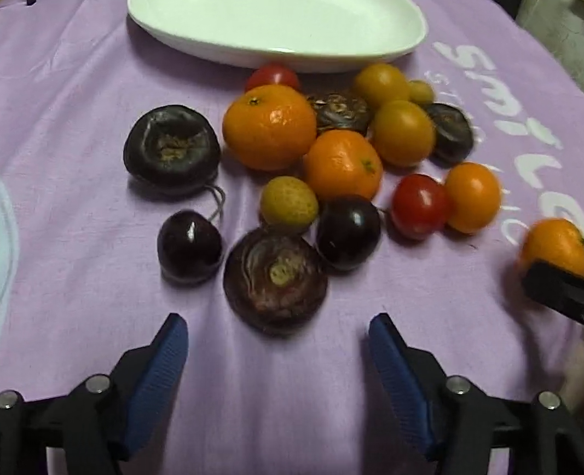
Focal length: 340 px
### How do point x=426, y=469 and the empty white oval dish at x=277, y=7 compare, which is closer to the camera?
point x=426, y=469

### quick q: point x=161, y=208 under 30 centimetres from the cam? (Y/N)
Y.

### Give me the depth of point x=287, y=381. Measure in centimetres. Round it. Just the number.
12

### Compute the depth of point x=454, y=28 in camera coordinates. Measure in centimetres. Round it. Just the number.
31

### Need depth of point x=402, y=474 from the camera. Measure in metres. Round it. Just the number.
0.10

